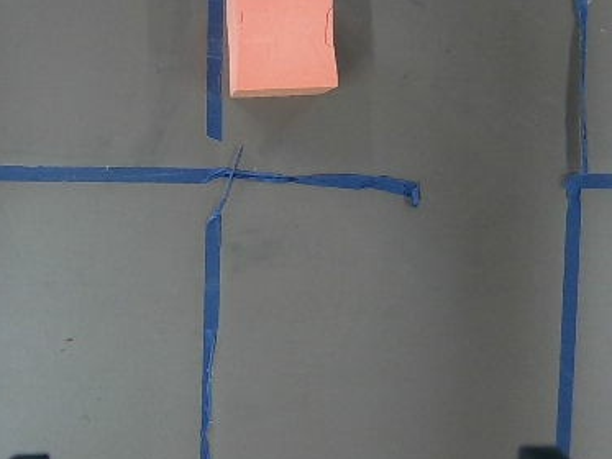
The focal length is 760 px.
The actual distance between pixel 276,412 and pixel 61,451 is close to 5.7 inches.
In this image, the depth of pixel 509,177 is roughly 20.3 inches.
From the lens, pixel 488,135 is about 20.1 inches away.
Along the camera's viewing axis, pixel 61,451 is 19.5 inches out.
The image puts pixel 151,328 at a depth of 19.5 inches.
